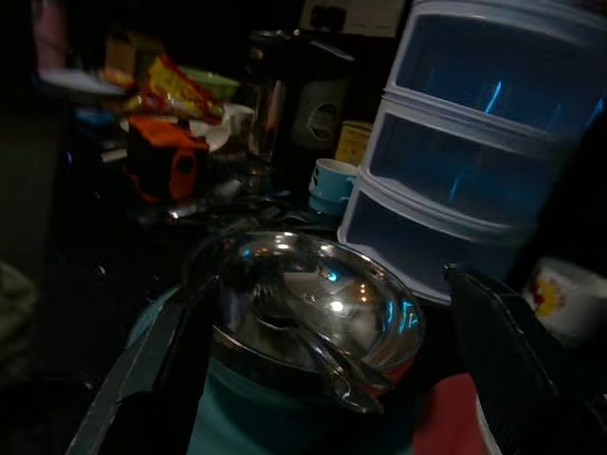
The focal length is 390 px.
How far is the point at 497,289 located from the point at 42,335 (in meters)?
0.317

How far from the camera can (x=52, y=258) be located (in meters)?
0.377

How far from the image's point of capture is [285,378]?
218mm

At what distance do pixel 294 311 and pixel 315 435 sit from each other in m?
0.092

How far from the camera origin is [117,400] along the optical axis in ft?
0.212

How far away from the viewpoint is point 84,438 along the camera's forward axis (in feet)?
0.200

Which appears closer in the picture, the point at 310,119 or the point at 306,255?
the point at 306,255

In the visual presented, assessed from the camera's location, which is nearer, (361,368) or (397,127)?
(361,368)

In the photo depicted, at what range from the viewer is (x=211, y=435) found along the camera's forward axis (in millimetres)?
237

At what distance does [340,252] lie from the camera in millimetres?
351

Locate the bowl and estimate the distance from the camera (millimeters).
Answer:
[308,309], 314 millimeters

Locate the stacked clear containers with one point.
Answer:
(485, 143)

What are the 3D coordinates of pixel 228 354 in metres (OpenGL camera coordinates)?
(-0.044, -0.080, -0.227)

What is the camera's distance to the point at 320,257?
35.0 cm

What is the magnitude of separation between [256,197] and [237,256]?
0.341m

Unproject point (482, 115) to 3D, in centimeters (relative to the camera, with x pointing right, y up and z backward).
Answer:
(18.9, 11.0, -40.5)

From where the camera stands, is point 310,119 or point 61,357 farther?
point 310,119

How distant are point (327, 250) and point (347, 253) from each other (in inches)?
0.72

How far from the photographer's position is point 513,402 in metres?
0.077
